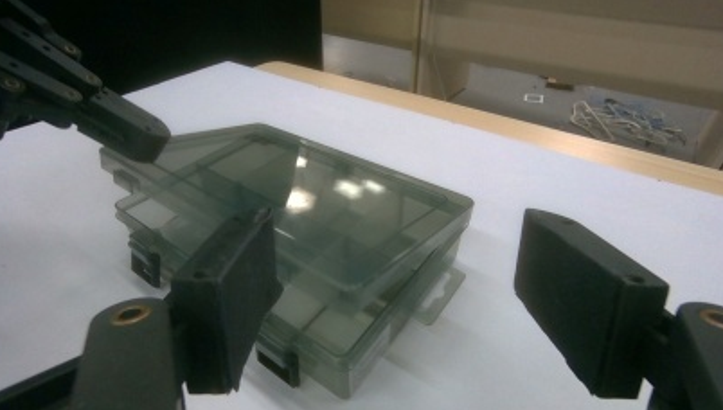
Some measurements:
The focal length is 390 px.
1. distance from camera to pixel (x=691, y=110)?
That's 1967 millimetres.
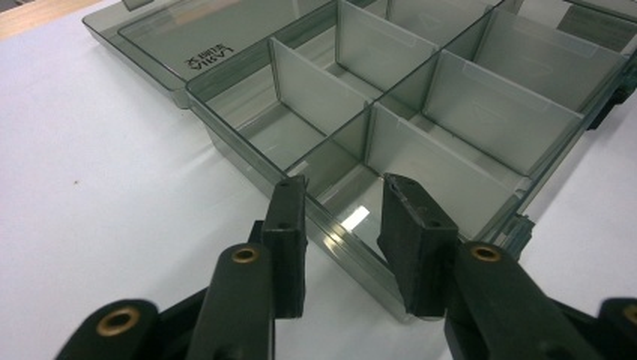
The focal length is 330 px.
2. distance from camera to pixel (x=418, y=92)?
That's 157 millimetres.
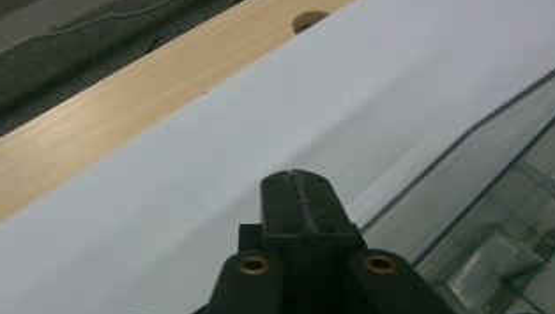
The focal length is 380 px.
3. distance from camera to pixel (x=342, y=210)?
That's 94 millimetres.
